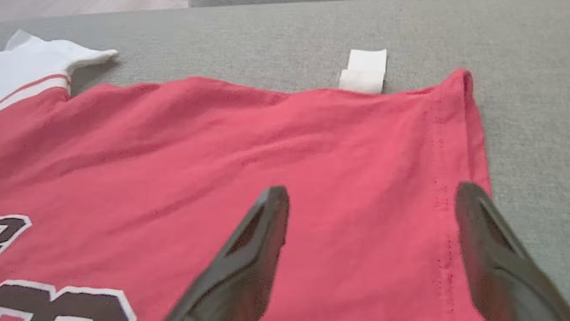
> depth from camera for pixel (41, 240)
Answer in millimeters. Roughly is fine.
about 222 millimetres
> Could you check if pixel (439, 136) is closer to the camera than 90 millimetres? Write 1 for yes and 0 for no.
0
> I'm trying to figure out if pixel (347, 197) or pixel (63, 217) is closer to the camera. Which?
pixel (347, 197)
> For the log: distance between pixel (41, 240) and pixel (63, 217)? Answer in millimeters. Roughly is fine.
about 14 millimetres
